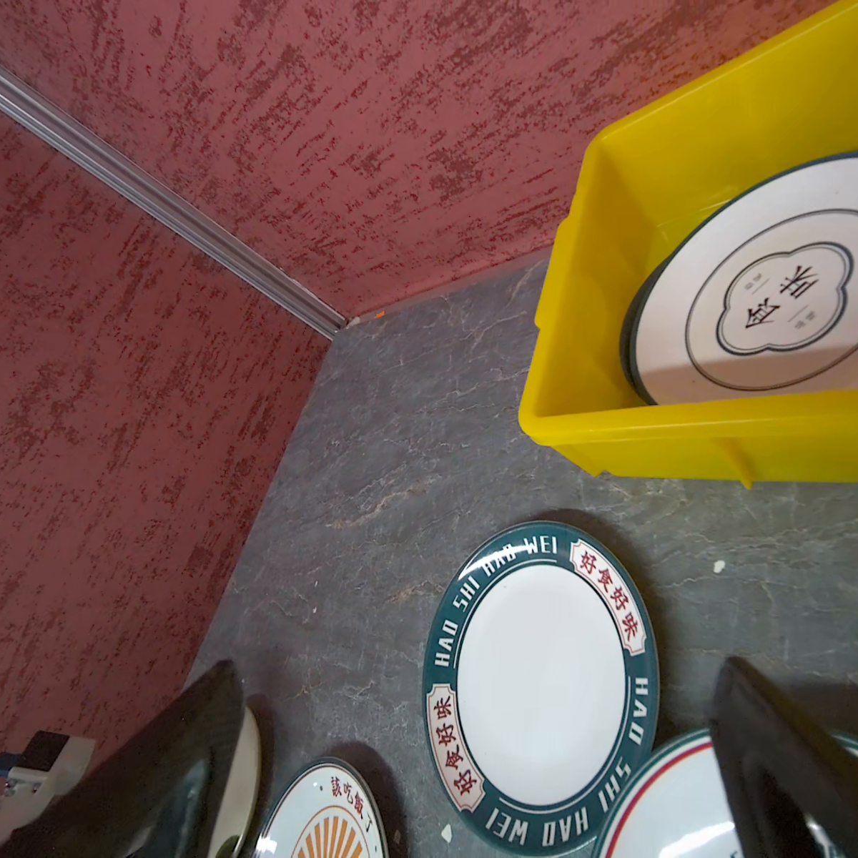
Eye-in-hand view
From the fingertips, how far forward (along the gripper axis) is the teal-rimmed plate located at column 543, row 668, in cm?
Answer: 15.4 cm.
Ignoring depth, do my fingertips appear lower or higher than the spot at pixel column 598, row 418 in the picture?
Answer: Lower.
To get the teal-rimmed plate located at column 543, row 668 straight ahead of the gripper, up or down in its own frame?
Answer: Down.
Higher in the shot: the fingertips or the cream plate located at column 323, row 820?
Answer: The fingertips.
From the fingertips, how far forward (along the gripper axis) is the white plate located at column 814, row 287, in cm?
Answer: 22.1 cm.
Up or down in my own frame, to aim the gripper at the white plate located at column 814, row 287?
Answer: Up.
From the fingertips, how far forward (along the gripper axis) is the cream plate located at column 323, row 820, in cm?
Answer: 14.9 cm.
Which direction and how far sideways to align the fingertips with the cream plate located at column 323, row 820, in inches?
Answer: Left: 4.7 in.
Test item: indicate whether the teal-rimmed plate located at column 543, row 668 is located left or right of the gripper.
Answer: Right.
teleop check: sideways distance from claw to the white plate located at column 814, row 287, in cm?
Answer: Right: 19.8 cm.
